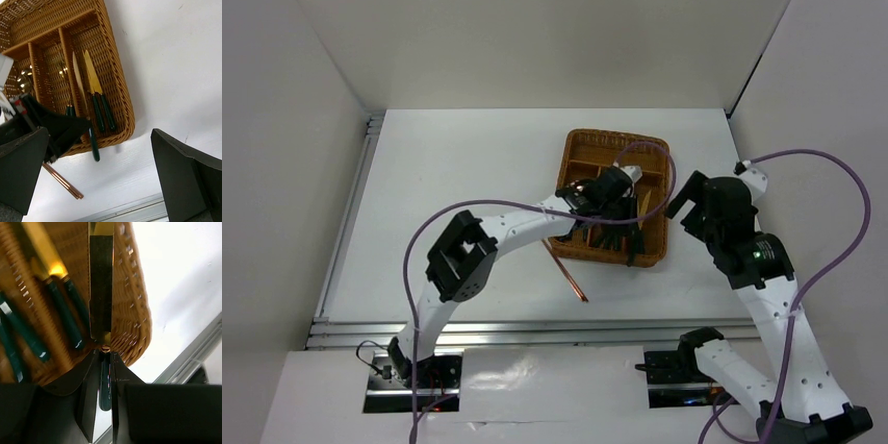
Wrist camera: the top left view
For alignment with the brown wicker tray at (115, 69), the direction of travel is right.
